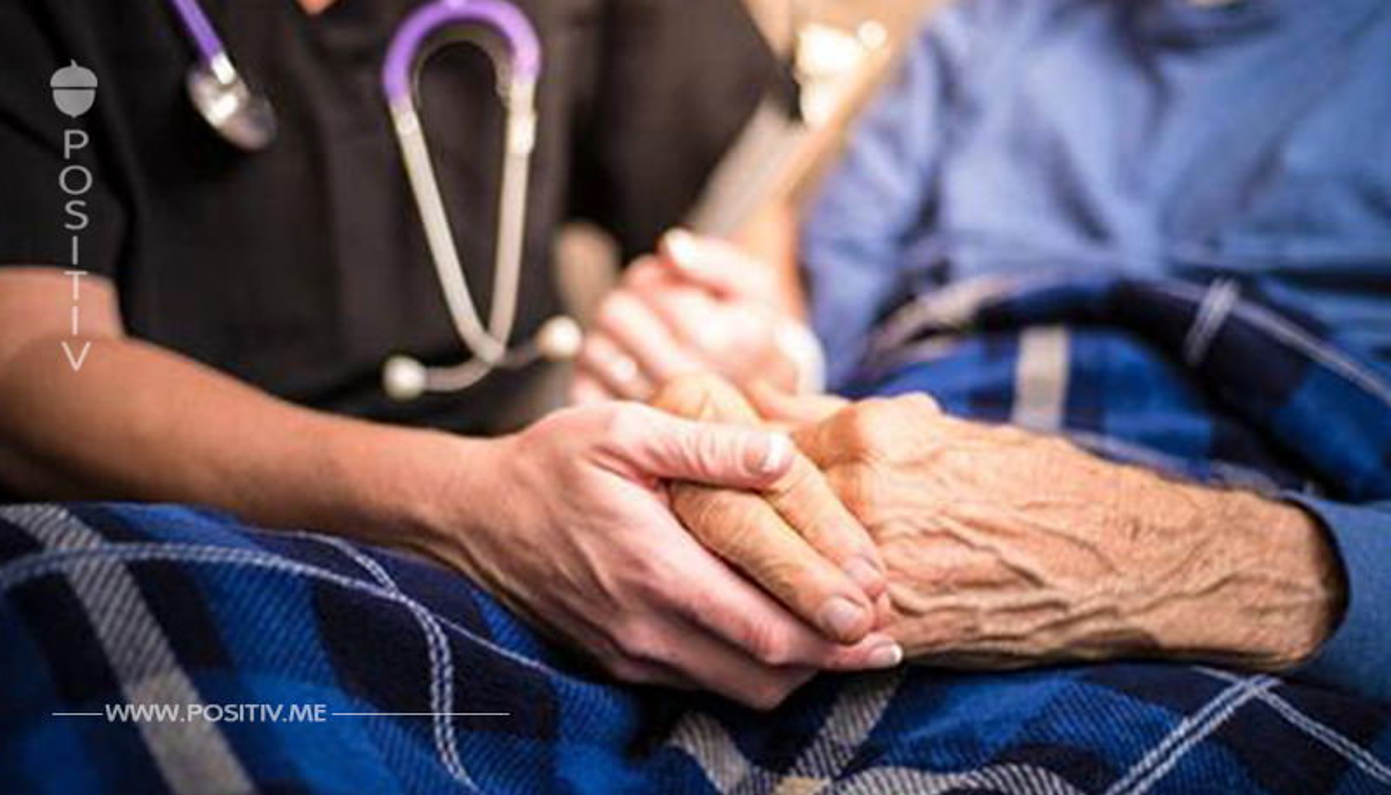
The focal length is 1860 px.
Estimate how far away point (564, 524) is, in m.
0.873
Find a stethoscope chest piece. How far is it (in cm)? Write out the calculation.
Position in the image: (232, 105)
Edge pixels: (195, 66), (268, 145)
Span in the image = sqrt((268 - 195)^2 + (145 - 66)^2) = 108 px
True span ≈ 6.0 cm
Distance from the camera = focal length * true span / span in the image = 1860 * 6.0 / 108 = 103.3 cm
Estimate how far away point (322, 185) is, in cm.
111.2
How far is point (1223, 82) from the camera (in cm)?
122.1
